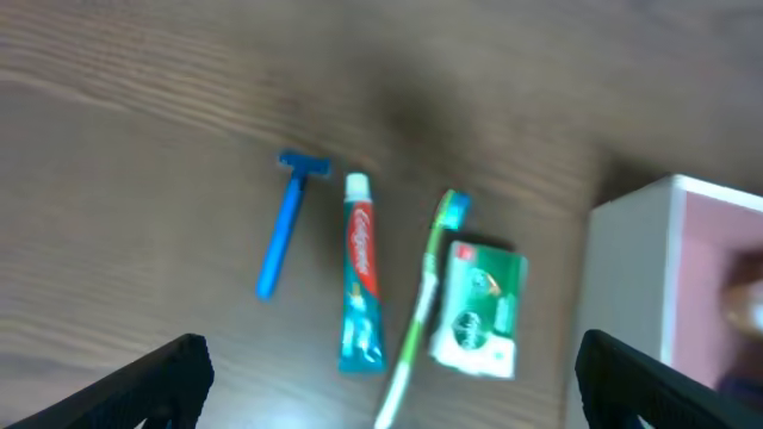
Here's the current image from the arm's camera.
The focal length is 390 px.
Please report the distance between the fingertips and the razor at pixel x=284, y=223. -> 8.4 in
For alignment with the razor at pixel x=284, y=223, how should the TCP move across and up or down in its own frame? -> left by 2.9 in / down by 2.4 in
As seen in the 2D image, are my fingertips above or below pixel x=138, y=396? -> above
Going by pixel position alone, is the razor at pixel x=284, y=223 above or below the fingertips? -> above
